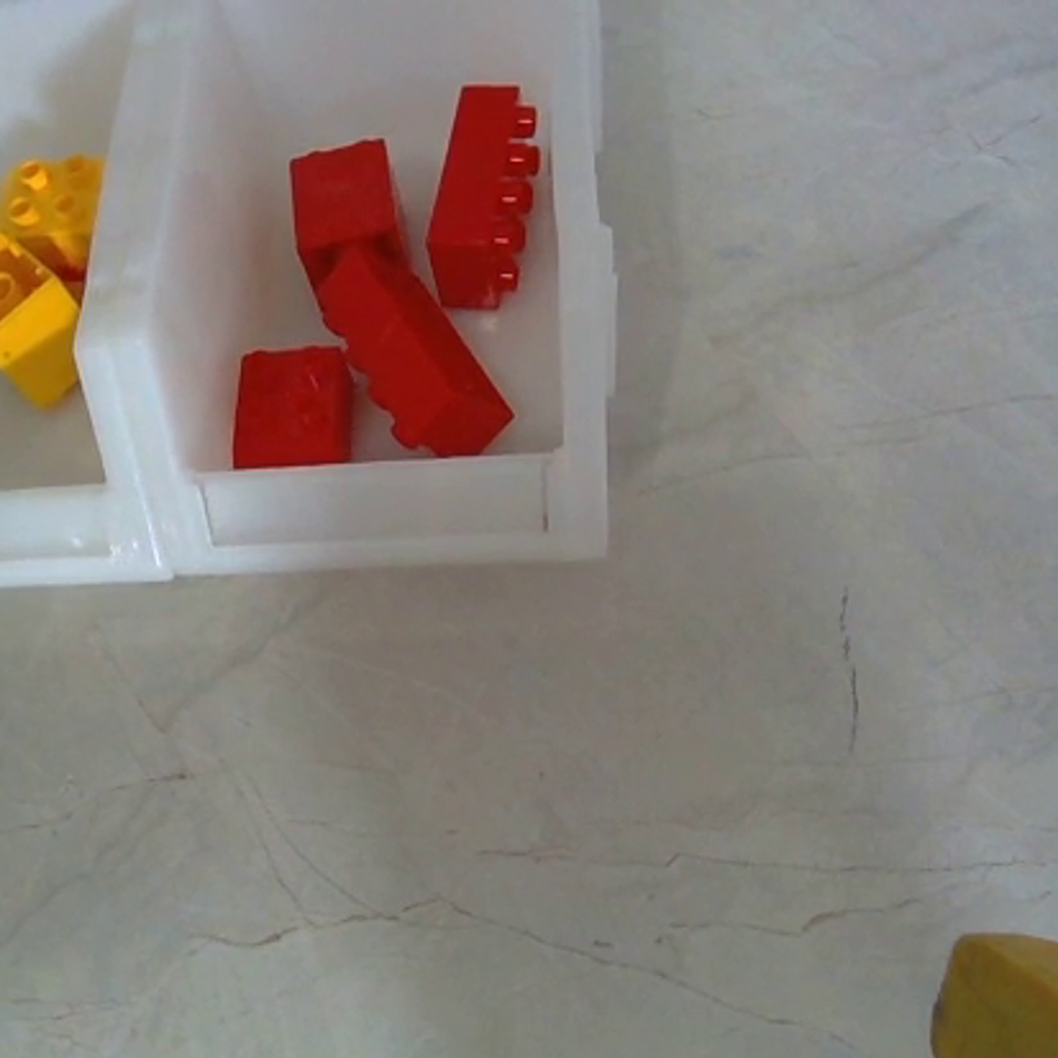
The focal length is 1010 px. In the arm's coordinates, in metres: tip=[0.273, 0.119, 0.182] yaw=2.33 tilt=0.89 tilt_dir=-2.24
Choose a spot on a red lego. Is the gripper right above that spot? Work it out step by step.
Red lego: pixel (485, 198)
Where the gripper would land: (552, 1038)
Gap right in the image ≈ -0.003 m
Gap up in the image ≈ 0.235 m
Image right, in the arm's axes = (cos(yaw), sin(yaw)) = (cos(2.33), sin(2.33)) = (-0.688, 0.725)
Image up, in the arm's axes = (-sin(yaw), cos(yaw)) = (-0.725, -0.688)
Move = gap right × image right + gap up × image up = -0.003 × (-0.688, 0.725) + 0.235 × (-0.725, -0.688) = (-0.168, -0.164) m
Target = tip + move = (0.273, 0.119) + (-0.168, -0.164) = (0.105, -0.045) m
Distance to move = √((-0.168)² + (-0.164)²) = 0.235 m
Lined up (within 0.02 m)? 0.235 ≥ 0.02, so no
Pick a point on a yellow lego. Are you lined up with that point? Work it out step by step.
Yellow lego: pixel (6, 301)
Where the gripper would land: (552, 1038)
Gap right in the image ≈ -0.153 m
Gap up in the image ≈ 0.212 m
Image right, in the arm's axes = (cos(yaw), sin(yaw)) = (cos(2.33), sin(2.33)) = (-0.688, 0.725)
Image up, in the arm's axes = (-sin(yaw), cos(yaw)) = (-0.725, -0.688)
Move = gap right × image right + gap up × image up = -0.153 × (-0.688, 0.725) + 0.212 × (-0.725, -0.688) = (-0.048, -0.257) m
Target = tip + move = (0.273, 0.119) + (-0.048, -0.257) = (0.225, -0.138) m
Distance to move = √((-0.048)² + (-0.257)²) = 0.261 m
Lined up (within 0.02 m)? 0.261 ≥ 0.02, so no
